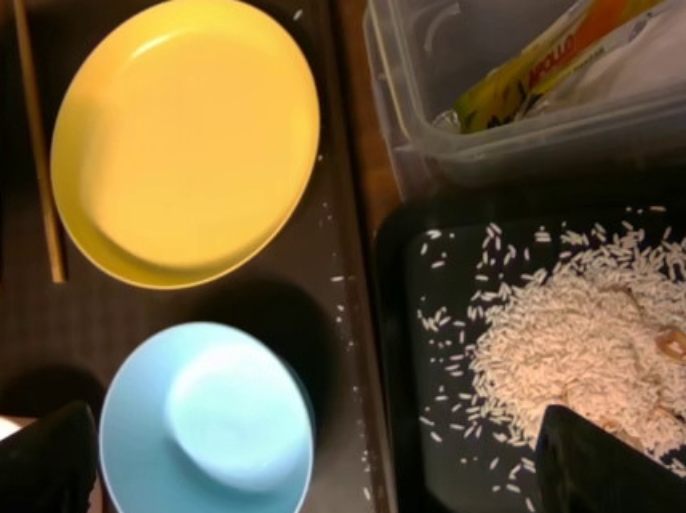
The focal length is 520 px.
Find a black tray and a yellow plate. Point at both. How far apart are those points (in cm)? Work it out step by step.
Black tray: at (451, 512), depth ≈ 26.5 cm
Yellow plate: at (184, 139), depth ≈ 33.4 cm
Difference across the image ≈ 25.8 cm
Depth difference = 33.4 - 26.5 = 6.9 cm
Total distance = √(difference across the image² + depth difference²) = √(25.8² + 6.9²) = 26.7 cm
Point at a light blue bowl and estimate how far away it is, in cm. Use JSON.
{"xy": [207, 435], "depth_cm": 30.4}
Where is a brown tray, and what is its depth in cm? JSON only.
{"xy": [43, 336], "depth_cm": 35.0}
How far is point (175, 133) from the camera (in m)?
0.337
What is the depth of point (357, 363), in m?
0.286
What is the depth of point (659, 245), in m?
0.250
